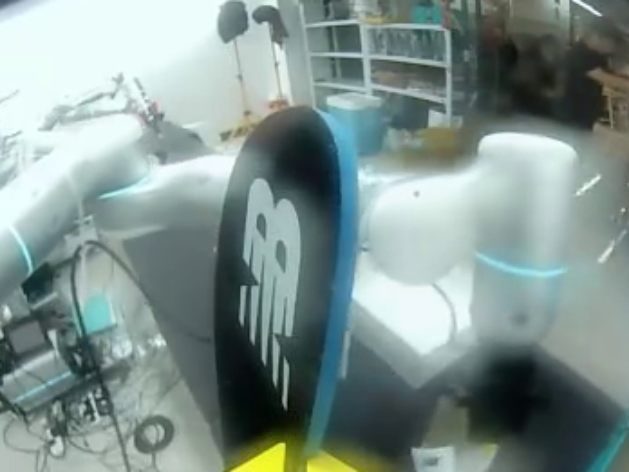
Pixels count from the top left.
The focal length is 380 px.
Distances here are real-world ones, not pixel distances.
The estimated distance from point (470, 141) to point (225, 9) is 10 ft.
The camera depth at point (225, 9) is 13 ft.
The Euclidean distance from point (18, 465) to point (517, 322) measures 7 ft.
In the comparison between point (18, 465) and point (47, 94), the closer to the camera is point (18, 465).
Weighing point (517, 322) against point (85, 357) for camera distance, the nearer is point (517, 322).
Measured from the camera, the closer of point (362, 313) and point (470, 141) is point (362, 313).
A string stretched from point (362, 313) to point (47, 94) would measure 13 ft.
